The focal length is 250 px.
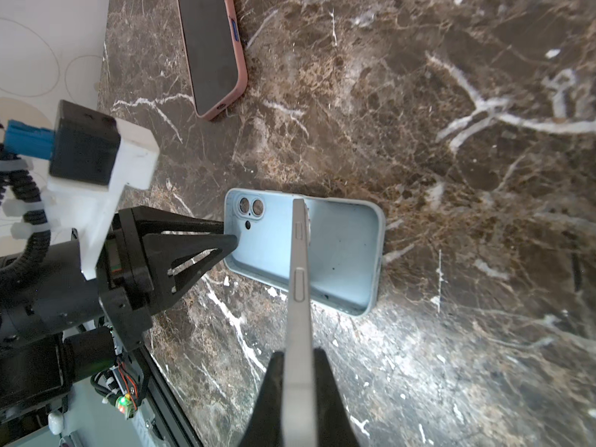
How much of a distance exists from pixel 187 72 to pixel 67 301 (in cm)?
24.9

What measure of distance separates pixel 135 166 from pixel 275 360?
4.86 inches

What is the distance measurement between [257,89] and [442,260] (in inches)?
7.77

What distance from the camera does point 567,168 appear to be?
114 mm

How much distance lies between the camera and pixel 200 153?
0.920ft

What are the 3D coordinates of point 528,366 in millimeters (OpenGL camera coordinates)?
(115, -67, -124)

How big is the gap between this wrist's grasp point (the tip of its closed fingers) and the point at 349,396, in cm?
11.7

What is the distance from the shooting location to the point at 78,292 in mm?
166

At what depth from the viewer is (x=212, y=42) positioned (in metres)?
0.244

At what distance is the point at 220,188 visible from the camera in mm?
261

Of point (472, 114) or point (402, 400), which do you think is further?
point (402, 400)

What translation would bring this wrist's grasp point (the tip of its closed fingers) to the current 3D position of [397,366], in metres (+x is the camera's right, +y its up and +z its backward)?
(0.065, -0.037, -0.067)

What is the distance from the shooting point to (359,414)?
0.178 m

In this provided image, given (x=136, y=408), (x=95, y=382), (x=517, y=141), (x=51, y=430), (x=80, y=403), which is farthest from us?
(x=51, y=430)

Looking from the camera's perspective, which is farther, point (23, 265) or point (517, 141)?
point (23, 265)

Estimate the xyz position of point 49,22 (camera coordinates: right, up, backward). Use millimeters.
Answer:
(-422, 320, -424)

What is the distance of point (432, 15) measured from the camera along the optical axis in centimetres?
14.4

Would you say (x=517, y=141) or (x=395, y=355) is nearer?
(x=517, y=141)

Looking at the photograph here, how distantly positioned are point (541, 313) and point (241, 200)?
8.67 inches

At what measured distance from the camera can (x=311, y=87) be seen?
0.193 meters

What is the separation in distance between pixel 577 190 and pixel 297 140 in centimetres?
16.3

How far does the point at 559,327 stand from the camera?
118 mm

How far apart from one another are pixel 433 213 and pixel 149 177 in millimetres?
168

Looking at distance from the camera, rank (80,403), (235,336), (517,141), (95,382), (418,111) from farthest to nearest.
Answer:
1. (80,403)
2. (95,382)
3. (235,336)
4. (418,111)
5. (517,141)

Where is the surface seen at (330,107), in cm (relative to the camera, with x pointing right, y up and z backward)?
(2.4, 8.0, -18.4)

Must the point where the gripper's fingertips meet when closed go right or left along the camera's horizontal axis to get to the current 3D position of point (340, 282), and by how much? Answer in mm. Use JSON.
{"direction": "right", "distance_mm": 31}

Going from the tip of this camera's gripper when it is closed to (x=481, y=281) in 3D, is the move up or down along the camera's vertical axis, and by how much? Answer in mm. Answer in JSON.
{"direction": "up", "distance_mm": 21}
